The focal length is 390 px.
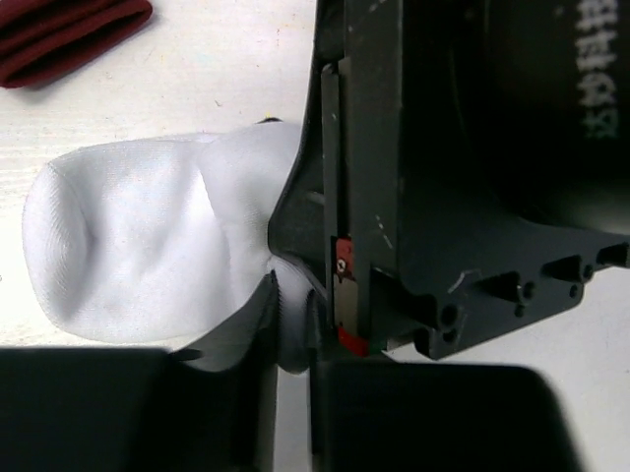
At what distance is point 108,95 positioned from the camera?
164mm

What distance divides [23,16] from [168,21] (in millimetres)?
57

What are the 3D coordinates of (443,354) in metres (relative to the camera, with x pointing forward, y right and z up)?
(0.066, 0.022, -0.020)

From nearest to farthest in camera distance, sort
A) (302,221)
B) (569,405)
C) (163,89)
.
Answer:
(302,221)
(163,89)
(569,405)

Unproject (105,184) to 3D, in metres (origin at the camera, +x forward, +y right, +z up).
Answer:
(0.150, -0.082, 0.021)

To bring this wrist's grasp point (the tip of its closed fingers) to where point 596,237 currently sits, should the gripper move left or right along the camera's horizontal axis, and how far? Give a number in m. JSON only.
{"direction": "right", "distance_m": 0.061}

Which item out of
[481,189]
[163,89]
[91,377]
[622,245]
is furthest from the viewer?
[163,89]

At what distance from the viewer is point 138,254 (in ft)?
0.52

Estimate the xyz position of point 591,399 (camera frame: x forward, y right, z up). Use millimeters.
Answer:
(220, 160, -93)

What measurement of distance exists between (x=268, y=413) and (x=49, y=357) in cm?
4.7

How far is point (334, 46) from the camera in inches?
3.28

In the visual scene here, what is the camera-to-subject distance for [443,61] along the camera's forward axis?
0.158ft

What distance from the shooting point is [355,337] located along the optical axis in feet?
0.21

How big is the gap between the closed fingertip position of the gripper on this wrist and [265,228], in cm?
2.5

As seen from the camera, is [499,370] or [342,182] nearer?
[499,370]

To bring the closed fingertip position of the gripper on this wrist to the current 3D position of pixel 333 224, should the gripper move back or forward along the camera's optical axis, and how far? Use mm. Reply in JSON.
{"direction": "back", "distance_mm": 80}

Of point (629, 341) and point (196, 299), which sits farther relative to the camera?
point (629, 341)

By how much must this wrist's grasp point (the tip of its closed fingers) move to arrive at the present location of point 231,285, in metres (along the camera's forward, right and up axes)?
(0.019, -0.030, -0.003)

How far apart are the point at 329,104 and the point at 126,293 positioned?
12.8cm

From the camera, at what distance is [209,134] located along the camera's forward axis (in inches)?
6.88

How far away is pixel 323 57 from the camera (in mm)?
88

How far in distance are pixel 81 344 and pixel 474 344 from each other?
0.484ft

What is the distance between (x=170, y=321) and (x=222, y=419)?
12.0 centimetres

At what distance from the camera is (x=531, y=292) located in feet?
0.22

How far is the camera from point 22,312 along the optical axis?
0.481 ft

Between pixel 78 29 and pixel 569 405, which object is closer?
pixel 78 29
